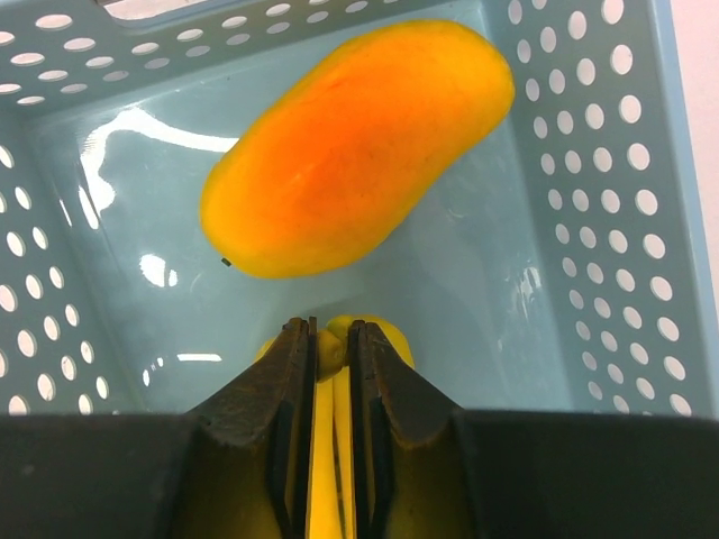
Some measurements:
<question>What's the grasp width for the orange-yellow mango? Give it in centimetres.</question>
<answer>5.7 cm.</answer>
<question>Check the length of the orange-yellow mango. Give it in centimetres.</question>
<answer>11.1 cm.</answer>
